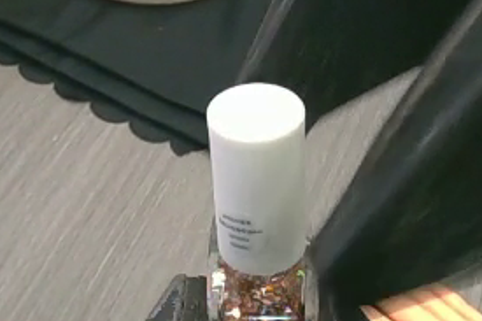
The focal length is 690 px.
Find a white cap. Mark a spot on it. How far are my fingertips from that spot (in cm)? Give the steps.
Where the fingertips would meet: at (262, 295), depth ≈ 14.9 cm
White cap: at (255, 120), depth ≈ 10.6 cm
Ahead = object depth - fingertip depth = 10.6 - 14.9 = -4.3 cm
Right of the fingertips ≈ 0.0 cm
Down from the fingertips ≈ -3.2 cm
Total distance = √(ahead² + right² + down²) = √((-4.3)² + 0.0² + (-3.2)²) = 5.4 cm
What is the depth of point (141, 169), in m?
0.505
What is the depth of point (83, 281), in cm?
45.2
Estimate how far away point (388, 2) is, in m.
0.124
